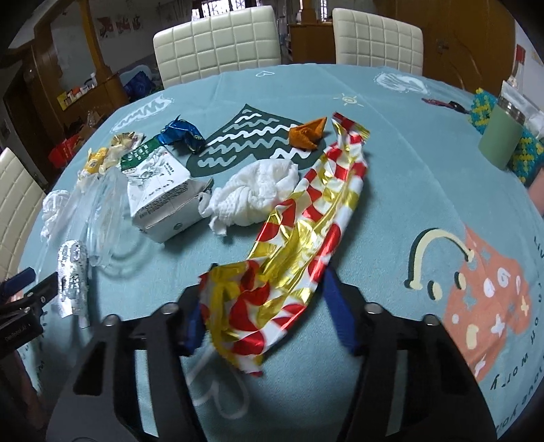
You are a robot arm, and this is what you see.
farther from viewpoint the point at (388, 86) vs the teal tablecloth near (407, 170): The point at (388, 86).
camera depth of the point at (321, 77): 0.355 m.
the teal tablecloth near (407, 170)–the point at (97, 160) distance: 0.407 m.
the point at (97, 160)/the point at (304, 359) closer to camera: The point at (304, 359).
